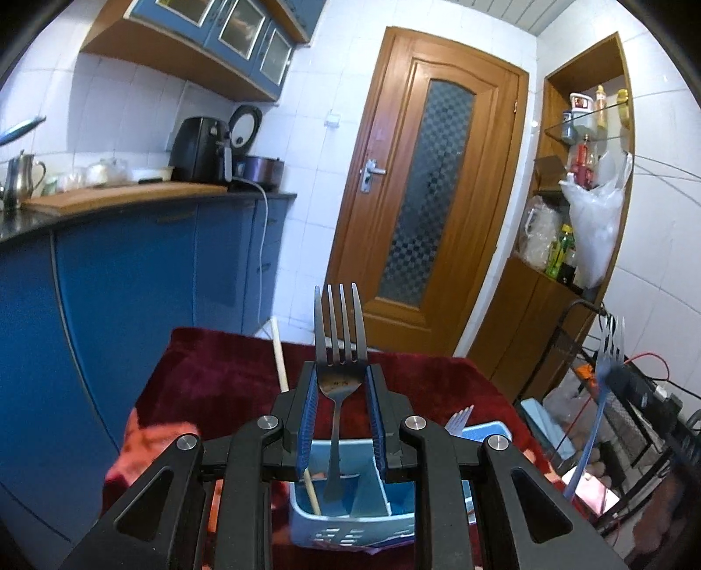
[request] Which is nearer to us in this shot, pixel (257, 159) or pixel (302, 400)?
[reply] Pixel (302, 400).
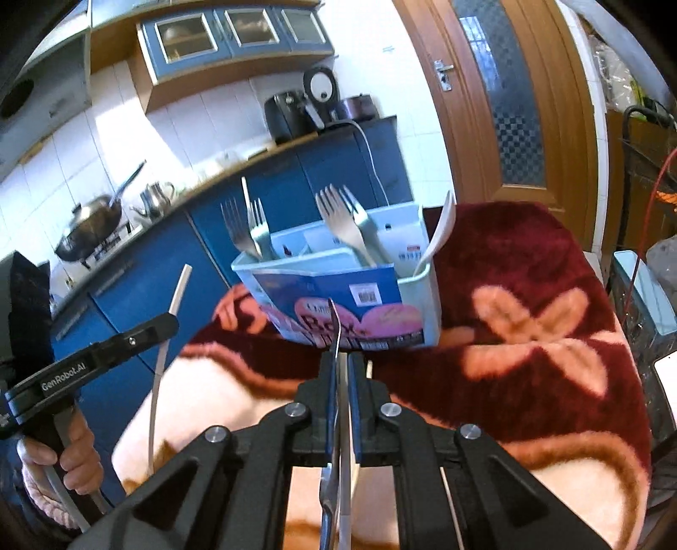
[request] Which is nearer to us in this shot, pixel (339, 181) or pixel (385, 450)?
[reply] Pixel (385, 450).
